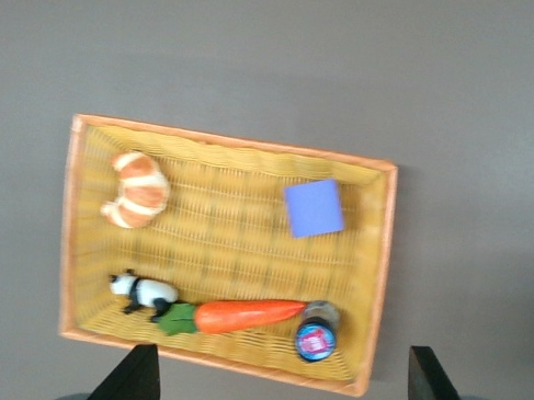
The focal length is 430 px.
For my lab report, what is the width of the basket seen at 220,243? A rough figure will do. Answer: 28 centimetres
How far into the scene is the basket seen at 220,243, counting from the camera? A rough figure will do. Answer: 57 centimetres
